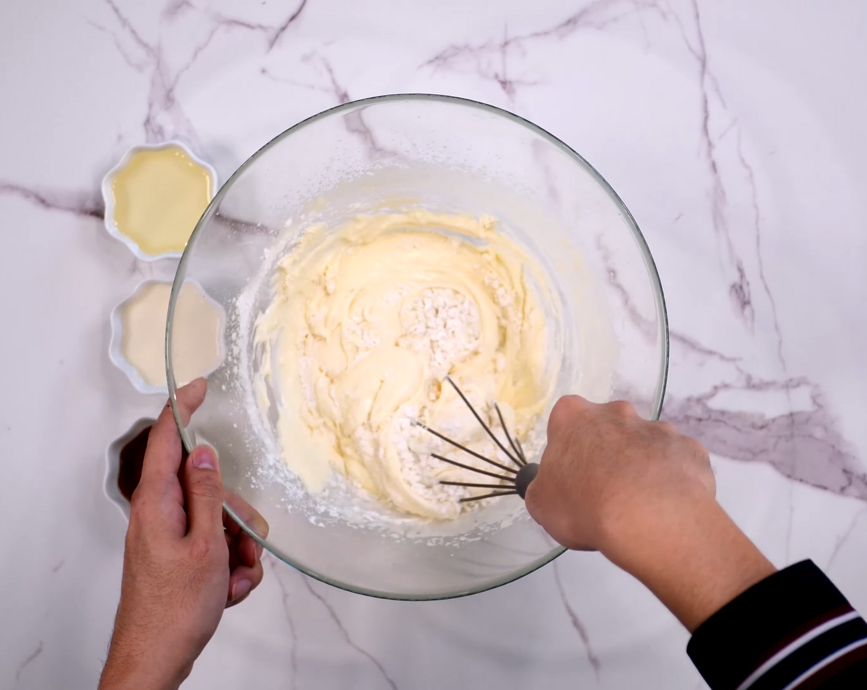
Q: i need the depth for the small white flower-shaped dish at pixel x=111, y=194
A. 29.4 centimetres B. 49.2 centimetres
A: B
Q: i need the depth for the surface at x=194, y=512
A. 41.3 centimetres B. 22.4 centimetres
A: A
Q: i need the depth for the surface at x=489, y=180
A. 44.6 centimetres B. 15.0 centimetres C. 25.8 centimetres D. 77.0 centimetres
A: A
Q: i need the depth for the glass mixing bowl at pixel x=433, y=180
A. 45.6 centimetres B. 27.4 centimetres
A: A
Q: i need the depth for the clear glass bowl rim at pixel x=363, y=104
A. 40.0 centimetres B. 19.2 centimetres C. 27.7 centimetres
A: A
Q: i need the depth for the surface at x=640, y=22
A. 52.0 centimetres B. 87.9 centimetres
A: A
